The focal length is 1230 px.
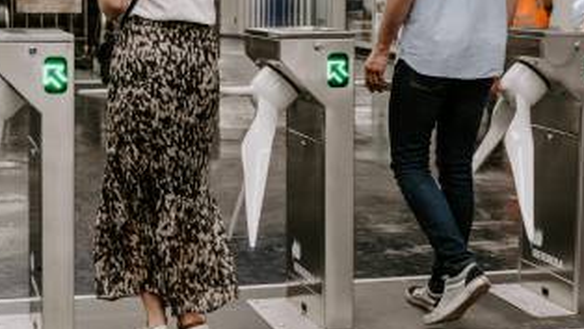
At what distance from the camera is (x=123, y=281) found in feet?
11.8

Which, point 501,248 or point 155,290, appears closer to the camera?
point 155,290

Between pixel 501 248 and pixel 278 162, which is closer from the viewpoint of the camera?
pixel 501 248

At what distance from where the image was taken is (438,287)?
4.09m

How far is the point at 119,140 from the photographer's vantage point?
11.5 feet

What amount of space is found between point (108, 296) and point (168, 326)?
40cm

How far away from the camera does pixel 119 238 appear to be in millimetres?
3583

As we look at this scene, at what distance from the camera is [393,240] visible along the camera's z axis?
18.1 feet

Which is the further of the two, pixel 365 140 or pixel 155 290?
pixel 365 140

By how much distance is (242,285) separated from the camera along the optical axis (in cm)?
462

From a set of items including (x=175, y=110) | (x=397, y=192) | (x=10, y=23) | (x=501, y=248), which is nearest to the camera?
(x=175, y=110)

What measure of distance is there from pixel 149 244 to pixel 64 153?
0.36 metres

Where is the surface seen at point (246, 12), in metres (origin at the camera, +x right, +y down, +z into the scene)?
(-0.90, -3.02, 24.34)

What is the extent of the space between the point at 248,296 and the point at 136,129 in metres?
1.07

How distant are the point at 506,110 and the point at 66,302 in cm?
170

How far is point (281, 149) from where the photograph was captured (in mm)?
8470

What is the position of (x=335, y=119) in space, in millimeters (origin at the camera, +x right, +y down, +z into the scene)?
(136, -139, 3847)

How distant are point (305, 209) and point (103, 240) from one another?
762mm

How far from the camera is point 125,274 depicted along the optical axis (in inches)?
141

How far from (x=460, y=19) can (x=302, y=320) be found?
1.10m

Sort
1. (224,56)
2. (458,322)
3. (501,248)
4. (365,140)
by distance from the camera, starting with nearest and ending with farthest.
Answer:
(458,322) < (501,248) < (365,140) < (224,56)

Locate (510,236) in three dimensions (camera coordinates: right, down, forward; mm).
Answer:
(993, 328, 5680)

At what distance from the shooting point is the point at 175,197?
3553mm
